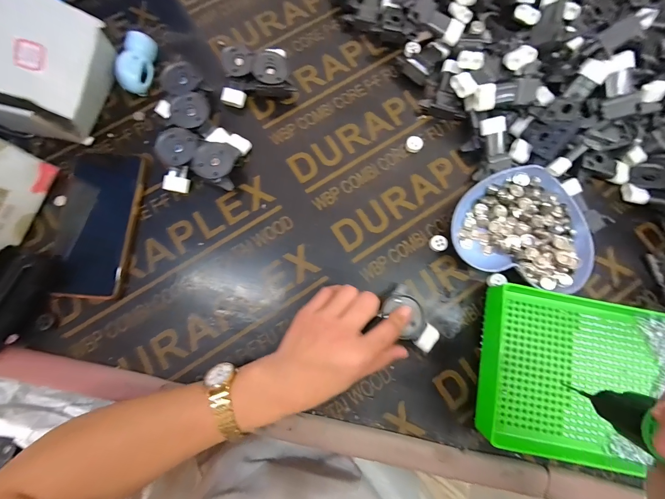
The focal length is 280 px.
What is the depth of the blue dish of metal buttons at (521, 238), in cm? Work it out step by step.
Edges: (450, 236), (592, 236)
True size ≈ 15.8 cm
Apparent size = 592 − 450 = 142 px
Distance = focal length × true size ÷ apparent size = 280 × 15.8 ÷ 142 = 31.2 cm
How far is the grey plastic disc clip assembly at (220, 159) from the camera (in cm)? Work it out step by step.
Edges: (234, 133), (211, 182)
True size ≈ 6.1 cm
Apparent size = √((234 − 211)² + (182 − 133)²) = 54 px
Distance = focal length × true size ÷ apparent size = 280 × 6.1 ÷ 54 = 31.6 cm
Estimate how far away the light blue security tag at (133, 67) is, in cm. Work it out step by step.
Edges: (144, 33), (129, 92)
True size ≈ 7.4 cm
Apparent size = √((144 − 129)² + (92 − 33)²) = 61 px
Distance = focal length × true size ÷ apparent size = 280 × 7.4 ÷ 61 = 34.0 cm
